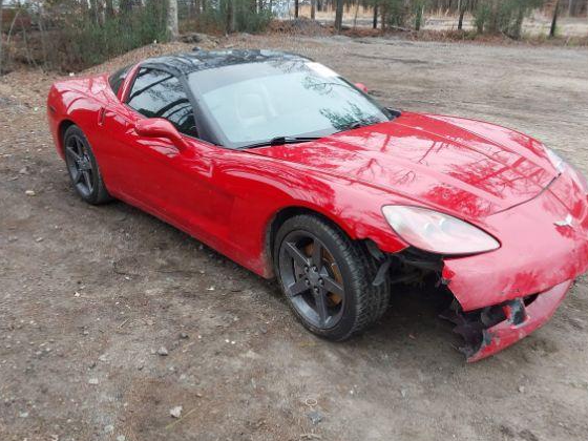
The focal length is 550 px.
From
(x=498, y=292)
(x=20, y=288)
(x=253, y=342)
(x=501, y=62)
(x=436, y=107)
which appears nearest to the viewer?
(x=498, y=292)

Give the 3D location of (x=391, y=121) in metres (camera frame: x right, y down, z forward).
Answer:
(0.68, -0.70, 3.86)

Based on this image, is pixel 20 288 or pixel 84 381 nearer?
pixel 84 381

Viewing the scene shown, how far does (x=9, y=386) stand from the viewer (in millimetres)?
2638

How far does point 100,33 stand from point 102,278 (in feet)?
35.9

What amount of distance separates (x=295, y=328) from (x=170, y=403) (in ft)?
2.76

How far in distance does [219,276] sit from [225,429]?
4.55 ft

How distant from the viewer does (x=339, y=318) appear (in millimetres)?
2819

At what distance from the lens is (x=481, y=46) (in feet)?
55.9

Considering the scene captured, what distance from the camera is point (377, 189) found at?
2.68 m

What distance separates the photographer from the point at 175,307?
10.9 feet

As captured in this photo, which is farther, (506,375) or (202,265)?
(202,265)

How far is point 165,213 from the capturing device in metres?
3.89

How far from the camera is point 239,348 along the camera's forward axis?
9.64 feet

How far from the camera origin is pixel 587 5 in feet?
89.9

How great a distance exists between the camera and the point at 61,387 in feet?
8.66

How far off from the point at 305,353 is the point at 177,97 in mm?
1963

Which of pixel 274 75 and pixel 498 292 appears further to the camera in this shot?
pixel 274 75

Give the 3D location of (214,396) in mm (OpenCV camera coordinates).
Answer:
(-376, 834, 2601)

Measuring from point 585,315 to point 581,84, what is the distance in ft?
27.9

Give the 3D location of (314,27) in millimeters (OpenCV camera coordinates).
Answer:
(762, -7183, 20372)

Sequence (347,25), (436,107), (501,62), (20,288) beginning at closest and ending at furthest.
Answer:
(20,288) < (436,107) < (501,62) < (347,25)

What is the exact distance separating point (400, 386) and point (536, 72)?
10727mm
